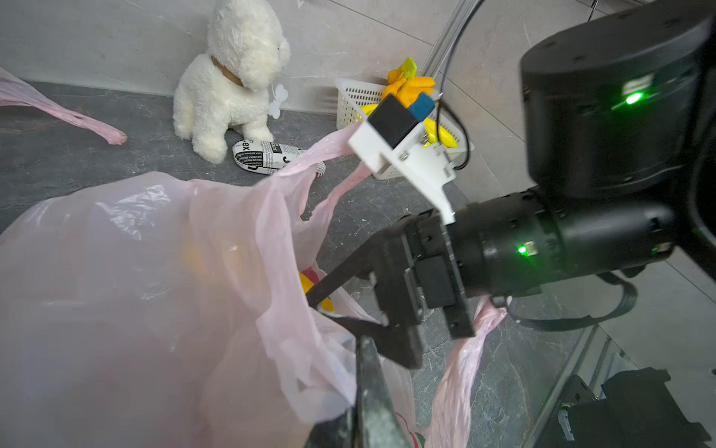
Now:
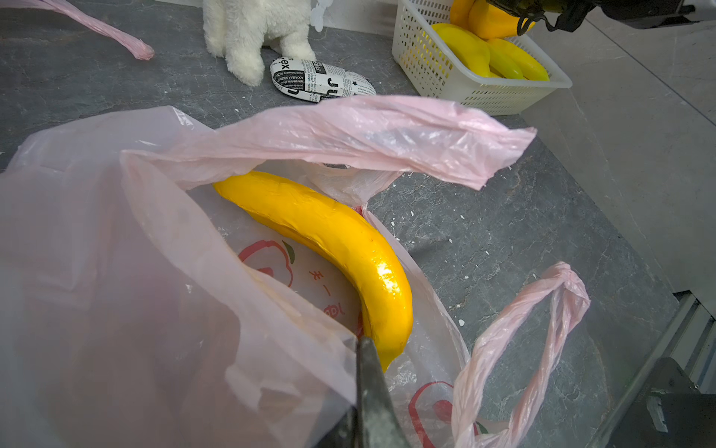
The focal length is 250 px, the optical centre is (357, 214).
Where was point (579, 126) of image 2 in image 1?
[492, 185]
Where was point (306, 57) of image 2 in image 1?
[265, 139]
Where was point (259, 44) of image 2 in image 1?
[223, 130]
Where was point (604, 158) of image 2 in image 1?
hidden
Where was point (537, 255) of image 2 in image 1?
hidden
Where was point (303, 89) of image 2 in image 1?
[262, 165]
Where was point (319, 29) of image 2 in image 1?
[276, 117]
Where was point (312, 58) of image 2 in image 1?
[270, 139]
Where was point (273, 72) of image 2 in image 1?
[235, 152]
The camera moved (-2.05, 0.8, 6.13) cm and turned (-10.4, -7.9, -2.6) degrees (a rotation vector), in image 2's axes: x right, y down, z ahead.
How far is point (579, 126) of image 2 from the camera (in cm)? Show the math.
Same point in image 1: (492, 185)
Lens distortion: small
Corrected for the turn = (492, 185) rotated by (10.4, 7.9, 2.6) degrees = (550, 140)
Disparity in x = 550 - 579 = -29 px
Pixels from centre = 550 - 357 = 193 px
Depth = (focal length * move right - pixels from centre * move ahead) / disparity = (250 * (-2.05) - 193 * 6.13) / (-29) = (-512.5 - 1183.09) / (-29) = -1695.59 / (-29) = 58.5 cm
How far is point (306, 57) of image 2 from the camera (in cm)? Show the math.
Same point in image 1: (265, 139)
Lens distortion: small, but non-square pixels can throw off triangulation
Depth ~ 38.7 cm
